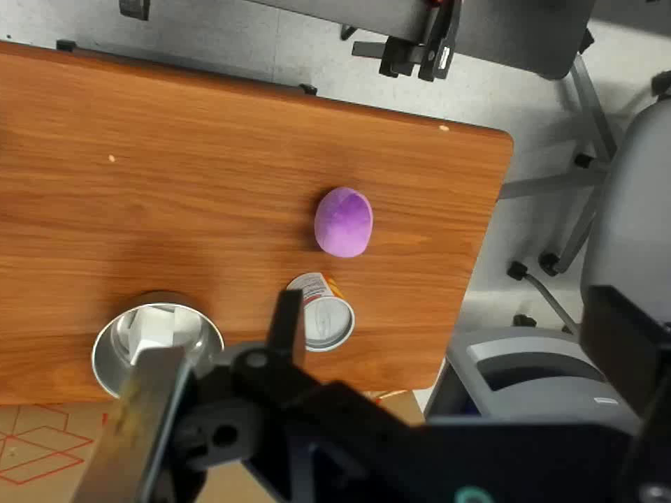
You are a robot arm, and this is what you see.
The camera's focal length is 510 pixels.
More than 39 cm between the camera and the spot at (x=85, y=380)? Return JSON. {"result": true}
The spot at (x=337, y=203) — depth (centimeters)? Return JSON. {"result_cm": 48.8}
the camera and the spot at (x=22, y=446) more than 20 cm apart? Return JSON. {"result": true}
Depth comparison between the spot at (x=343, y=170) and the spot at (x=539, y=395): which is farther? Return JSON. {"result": "spot at (x=539, y=395)"}
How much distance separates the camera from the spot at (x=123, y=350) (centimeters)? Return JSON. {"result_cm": 52.5}
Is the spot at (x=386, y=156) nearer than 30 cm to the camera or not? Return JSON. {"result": false}
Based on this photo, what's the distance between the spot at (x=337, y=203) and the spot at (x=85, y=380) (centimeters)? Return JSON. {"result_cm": 31.7}
